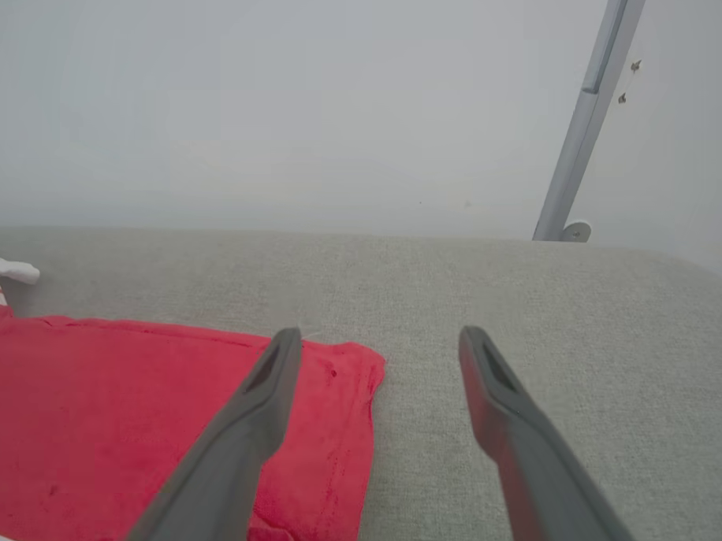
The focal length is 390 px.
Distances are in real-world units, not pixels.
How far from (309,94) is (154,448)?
0.394 m

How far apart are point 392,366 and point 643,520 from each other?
15.4 cm

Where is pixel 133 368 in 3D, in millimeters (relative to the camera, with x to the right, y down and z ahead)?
(-147, 64, 252)

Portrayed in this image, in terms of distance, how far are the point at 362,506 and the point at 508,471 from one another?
149 mm

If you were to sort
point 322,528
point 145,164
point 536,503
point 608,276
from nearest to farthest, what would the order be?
point 536,503, point 322,528, point 608,276, point 145,164

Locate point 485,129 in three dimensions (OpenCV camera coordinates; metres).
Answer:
(0.154, -0.173, 0.473)

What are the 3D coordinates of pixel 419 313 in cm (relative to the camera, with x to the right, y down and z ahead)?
(4.5, 3.4, 29.6)

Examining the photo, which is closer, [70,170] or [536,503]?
[536,503]

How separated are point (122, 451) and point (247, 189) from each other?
385 millimetres

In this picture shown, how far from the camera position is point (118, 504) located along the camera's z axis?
0.621 feet

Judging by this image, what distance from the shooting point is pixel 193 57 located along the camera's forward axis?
43.6cm

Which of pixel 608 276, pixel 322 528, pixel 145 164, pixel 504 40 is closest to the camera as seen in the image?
pixel 322 528

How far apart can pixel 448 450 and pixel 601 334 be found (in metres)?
0.158

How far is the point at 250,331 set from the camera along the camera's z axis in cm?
27.9

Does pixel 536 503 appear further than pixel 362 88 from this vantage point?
No

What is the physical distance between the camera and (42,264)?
361 mm

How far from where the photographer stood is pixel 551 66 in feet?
1.410

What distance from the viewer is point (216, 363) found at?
9.96 inches

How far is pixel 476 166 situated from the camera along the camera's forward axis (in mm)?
501

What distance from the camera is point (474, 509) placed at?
19.2cm

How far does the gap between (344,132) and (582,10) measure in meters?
0.290

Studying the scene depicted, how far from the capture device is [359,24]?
0.411 metres
